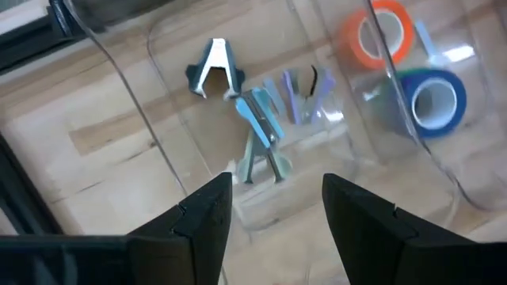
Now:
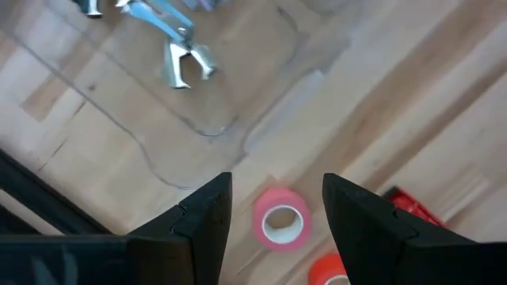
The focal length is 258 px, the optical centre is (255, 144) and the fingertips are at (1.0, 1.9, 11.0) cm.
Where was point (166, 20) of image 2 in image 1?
[261, 124]
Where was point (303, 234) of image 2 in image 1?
out of view
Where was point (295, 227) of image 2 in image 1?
out of view
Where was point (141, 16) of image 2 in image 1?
[243, 113]
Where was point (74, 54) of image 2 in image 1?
[153, 107]
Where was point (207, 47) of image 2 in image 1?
[287, 159]
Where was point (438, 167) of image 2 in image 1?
out of view
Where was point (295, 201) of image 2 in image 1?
out of view
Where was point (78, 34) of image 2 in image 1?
[166, 92]
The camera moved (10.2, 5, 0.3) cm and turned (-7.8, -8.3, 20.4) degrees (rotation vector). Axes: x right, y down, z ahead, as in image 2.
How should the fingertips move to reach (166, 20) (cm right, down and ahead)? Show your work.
Match in image 1: (261, 124)
Lens distortion: small
With the camera's turn undone = (261, 124) rotated by (7.8, 8.3, -20.4) degrees = (285, 81)
Parallax in x = 285 - 166 = 119 px
Pixels from centre = 285 - 255 = 30 px
Depth = (focal length · move right - pixels from centre · move ahead) / parallax = (258 · 10.2 - 30 · 0.3) / 119 = (2631.6 - 9) / 119 = 2622.6 / 119 = 22.0 cm
Right of the camera ≈ -7.7 cm
Down from the camera ≈ -10.7 cm
Offset = (right, down, depth) - fingertips = (-7.7, -10.7, 22.0) - (1.0, 1.9, 11.0) = (-8.7, -12.6, 11.0) cm
Between the fingers? no
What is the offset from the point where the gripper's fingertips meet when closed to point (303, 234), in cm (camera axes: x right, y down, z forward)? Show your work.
Match in image 1: out of view, so can't triangulate
Estimated depth ≈ 26.6 cm
Right of the camera = (x - centre x) · depth / focal length = (303 - 255) · 26.6 / 258 = 4.9 cm
Down from the camera = (y - centre y) · depth / focal length = (234 - 144) · 26.6 / 258 = 9.3 cm
Offset = (right, down, depth) - fingertips = (4.9, 9.3, 26.6) - (1.0, 1.9, 11.0) = (3.9, 7.4, 15.6) cm
Between the fingers? no
